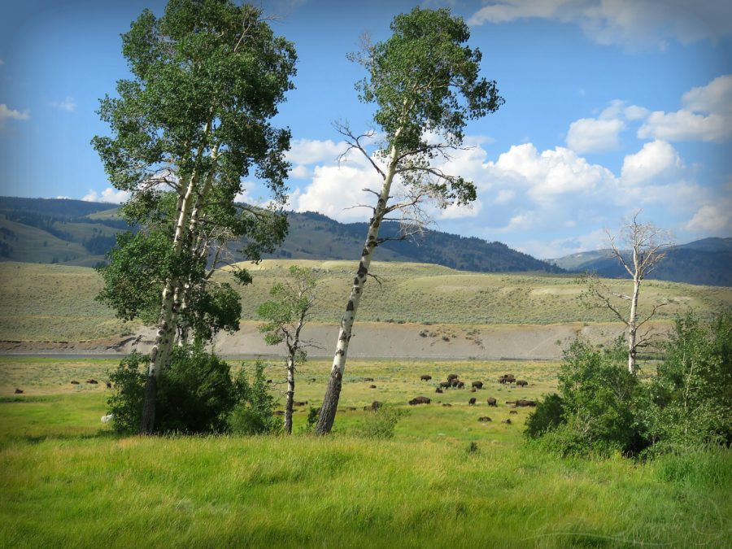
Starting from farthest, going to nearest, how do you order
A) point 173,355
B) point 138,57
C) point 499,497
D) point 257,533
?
1. point 173,355
2. point 138,57
3. point 499,497
4. point 257,533

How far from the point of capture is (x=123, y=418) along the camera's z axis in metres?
17.8

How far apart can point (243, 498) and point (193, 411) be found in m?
11.2

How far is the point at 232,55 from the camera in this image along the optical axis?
14.7 m

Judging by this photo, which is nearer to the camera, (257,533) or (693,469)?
(257,533)

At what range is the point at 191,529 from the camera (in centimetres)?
617

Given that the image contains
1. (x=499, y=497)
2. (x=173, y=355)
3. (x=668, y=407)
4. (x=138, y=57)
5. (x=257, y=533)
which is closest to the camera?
(x=257, y=533)

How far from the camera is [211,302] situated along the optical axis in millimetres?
18781

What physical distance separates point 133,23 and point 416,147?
8.51 metres

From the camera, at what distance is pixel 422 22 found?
15914 millimetres

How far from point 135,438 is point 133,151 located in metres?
7.65

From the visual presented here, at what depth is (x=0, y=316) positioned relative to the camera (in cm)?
567

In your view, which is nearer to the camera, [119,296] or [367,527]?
[367,527]

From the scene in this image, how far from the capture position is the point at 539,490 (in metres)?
8.60

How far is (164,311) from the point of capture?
623 inches

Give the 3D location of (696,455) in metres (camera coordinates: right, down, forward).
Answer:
(5.59, 3.05, 9.42)

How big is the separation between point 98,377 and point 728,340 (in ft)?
225

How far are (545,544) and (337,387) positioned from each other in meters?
10.2

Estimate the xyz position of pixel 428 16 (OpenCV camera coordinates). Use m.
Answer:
(1.76, -7.28, 15.73)

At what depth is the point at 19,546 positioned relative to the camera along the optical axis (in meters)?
5.75

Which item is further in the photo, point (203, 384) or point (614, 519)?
point (203, 384)

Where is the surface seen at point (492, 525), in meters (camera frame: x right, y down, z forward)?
(1.55, 3.08, 6.84)

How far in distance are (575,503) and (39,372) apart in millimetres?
78206
